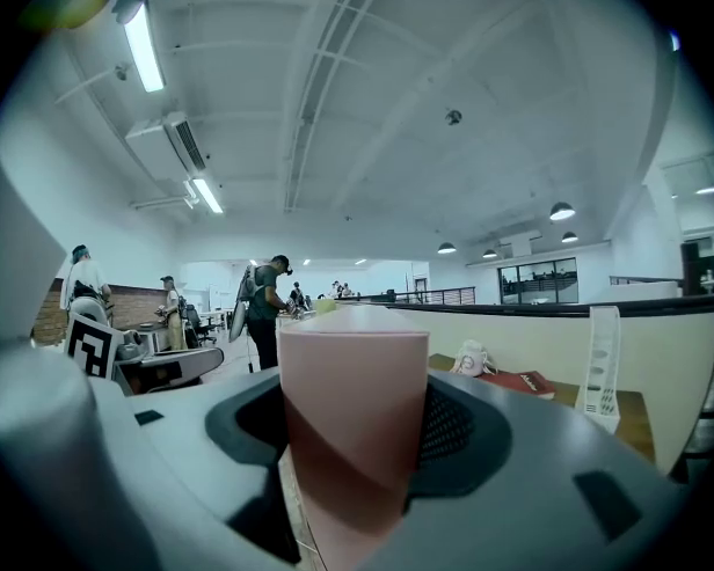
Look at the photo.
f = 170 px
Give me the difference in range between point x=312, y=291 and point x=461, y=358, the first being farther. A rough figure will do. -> roughly 18ft
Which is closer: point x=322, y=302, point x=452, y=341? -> point x=452, y=341
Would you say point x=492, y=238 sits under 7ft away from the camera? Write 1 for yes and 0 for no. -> 0
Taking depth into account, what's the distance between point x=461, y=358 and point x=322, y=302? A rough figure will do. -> roughly 5ft
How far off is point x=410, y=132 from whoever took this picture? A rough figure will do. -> roughly 7ft
